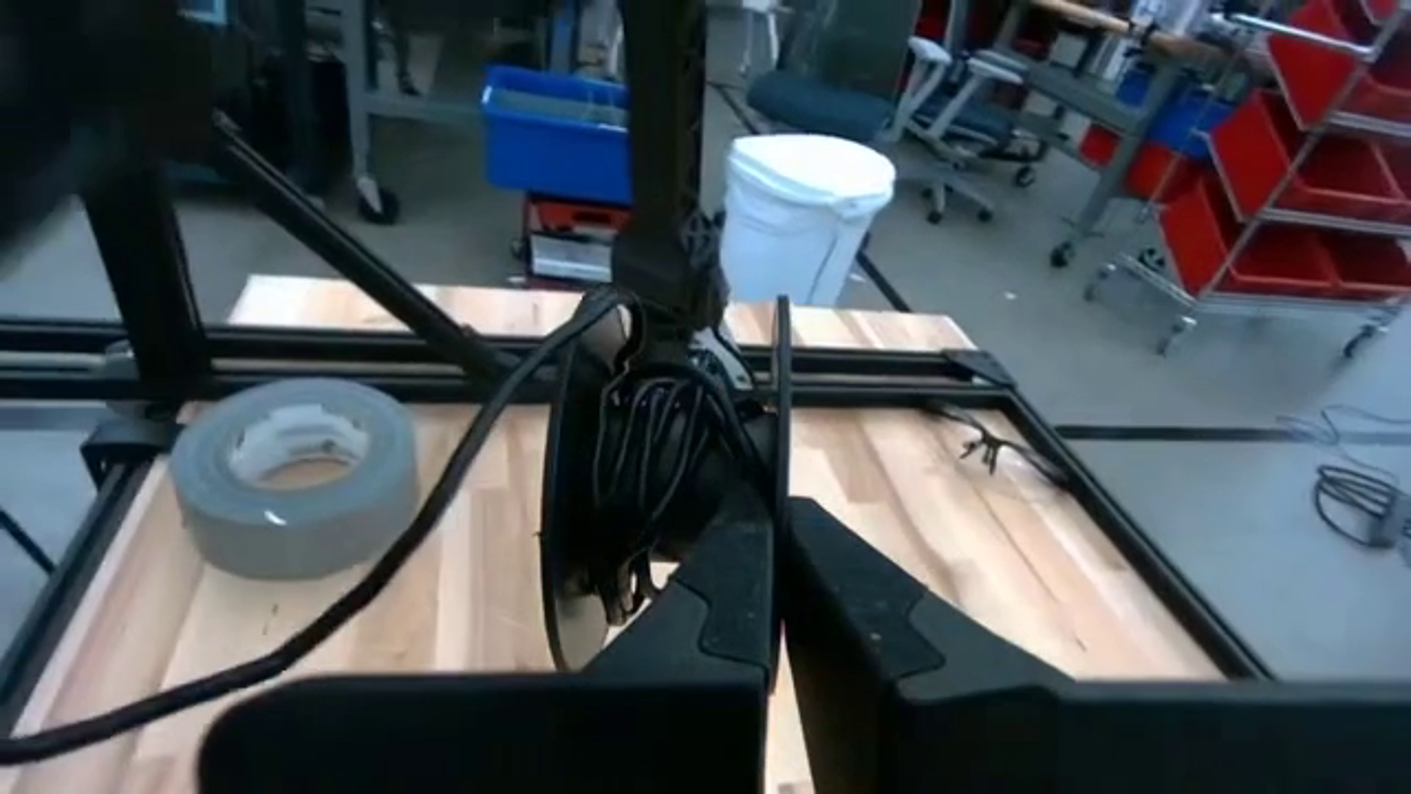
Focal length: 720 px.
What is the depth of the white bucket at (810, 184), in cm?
185.9
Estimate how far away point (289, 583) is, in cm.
42.1
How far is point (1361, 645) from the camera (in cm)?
173.2
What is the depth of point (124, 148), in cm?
8.0
